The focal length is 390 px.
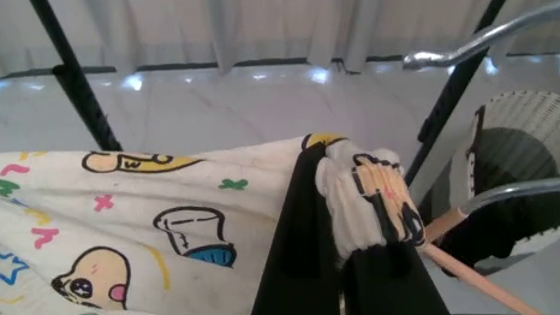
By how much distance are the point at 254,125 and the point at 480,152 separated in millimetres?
804

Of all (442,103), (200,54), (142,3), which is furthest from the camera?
(200,54)

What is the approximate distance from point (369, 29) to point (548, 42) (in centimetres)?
93.5

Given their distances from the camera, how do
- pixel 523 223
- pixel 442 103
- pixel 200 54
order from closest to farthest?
pixel 442 103 < pixel 523 223 < pixel 200 54

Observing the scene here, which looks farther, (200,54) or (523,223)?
(200,54)

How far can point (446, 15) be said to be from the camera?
1.587 metres

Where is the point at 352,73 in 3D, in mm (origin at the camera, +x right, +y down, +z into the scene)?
(317, -361, 1697)

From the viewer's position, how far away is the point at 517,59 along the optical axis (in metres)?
1.797

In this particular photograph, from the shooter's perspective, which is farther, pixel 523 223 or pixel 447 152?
pixel 447 152

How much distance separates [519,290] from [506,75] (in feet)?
3.313

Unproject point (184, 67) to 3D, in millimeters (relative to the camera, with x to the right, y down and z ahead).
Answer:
(-398, -374, 1665)

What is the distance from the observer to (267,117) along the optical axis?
1.548 m

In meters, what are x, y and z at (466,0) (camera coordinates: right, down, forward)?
(0.743, -0.623, 1.530)

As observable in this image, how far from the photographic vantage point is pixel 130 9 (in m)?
1.462

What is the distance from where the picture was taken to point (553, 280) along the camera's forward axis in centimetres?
120.3

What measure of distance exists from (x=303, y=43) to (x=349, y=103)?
31.7 cm

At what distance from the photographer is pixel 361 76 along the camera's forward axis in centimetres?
169.6

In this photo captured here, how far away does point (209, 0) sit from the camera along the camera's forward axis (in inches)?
56.08

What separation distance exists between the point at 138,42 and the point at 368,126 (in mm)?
966

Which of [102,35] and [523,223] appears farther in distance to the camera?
[102,35]

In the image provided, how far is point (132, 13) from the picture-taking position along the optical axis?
4.862 feet

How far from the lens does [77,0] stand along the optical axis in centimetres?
140.2

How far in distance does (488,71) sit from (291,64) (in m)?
0.898
